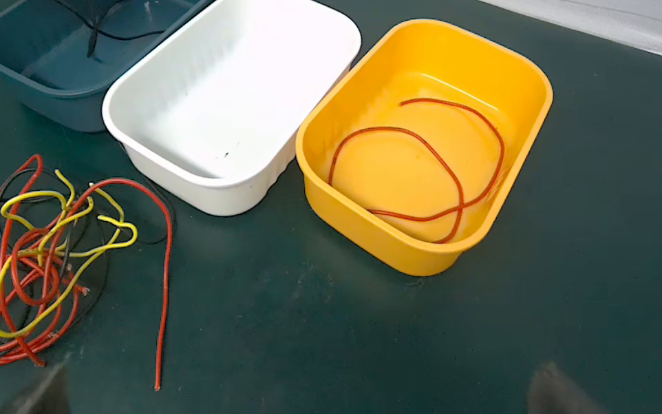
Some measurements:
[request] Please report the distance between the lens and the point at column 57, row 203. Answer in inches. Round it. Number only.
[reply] 16
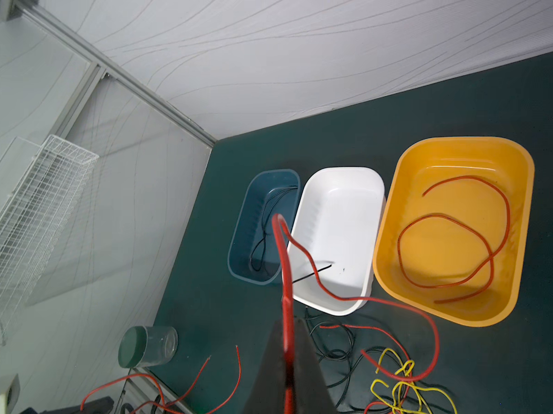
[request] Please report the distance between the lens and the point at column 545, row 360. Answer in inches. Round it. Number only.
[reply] 10
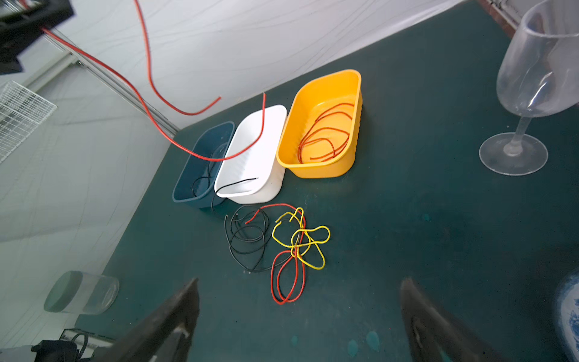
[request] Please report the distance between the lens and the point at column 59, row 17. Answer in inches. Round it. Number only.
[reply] 7
